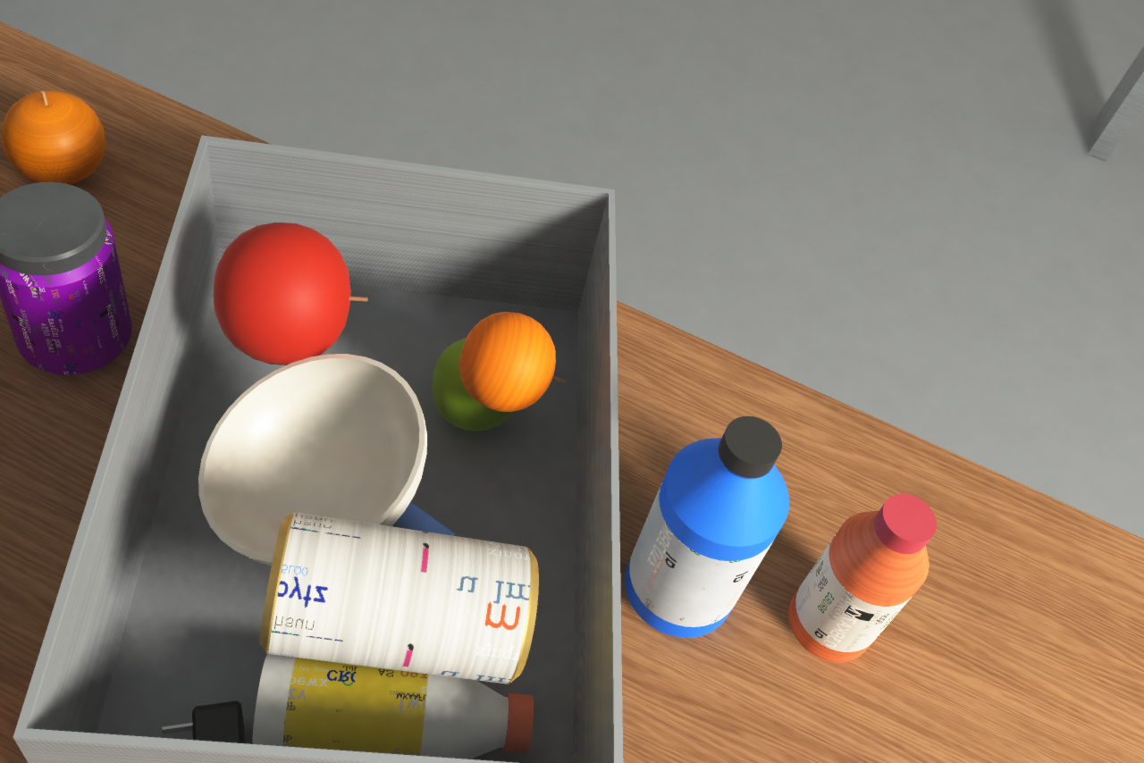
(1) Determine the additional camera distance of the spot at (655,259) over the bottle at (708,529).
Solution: It's 1491 millimeters deeper.
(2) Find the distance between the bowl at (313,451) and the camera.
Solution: About 661 millimeters.
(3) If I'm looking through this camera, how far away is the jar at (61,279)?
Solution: 669 millimeters, roughly.
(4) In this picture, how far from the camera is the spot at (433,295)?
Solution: It's about 824 millimeters away.
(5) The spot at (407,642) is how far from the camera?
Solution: Around 527 millimeters.
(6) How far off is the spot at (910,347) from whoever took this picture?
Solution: Its depth is about 2070 millimeters.
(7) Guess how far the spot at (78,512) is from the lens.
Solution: It's roughly 682 millimeters from the lens.
